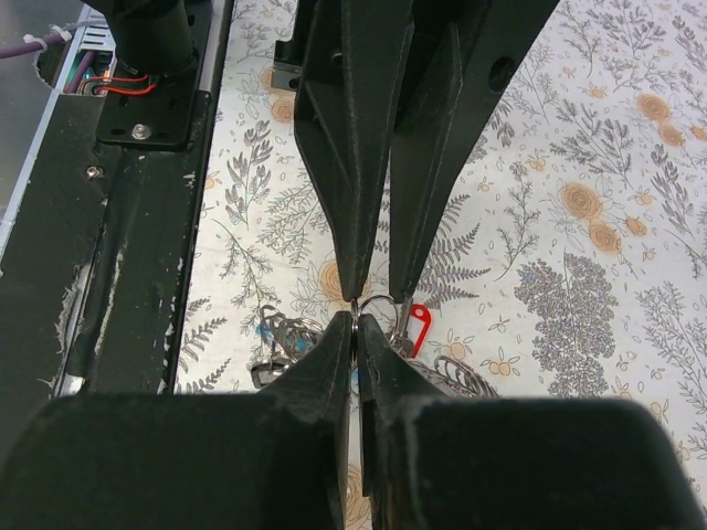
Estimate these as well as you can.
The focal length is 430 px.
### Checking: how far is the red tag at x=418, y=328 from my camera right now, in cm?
Roughly 31.8 cm.

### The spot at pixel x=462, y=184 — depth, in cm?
Approximately 38.3 cm.

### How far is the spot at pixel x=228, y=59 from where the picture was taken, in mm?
That's 409 mm.

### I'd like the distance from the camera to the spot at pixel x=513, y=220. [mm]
374 mm, roughly.

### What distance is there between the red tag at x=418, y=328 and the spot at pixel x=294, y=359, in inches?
Somewhere around 3.6 in.

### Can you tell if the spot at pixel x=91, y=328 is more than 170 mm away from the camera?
yep

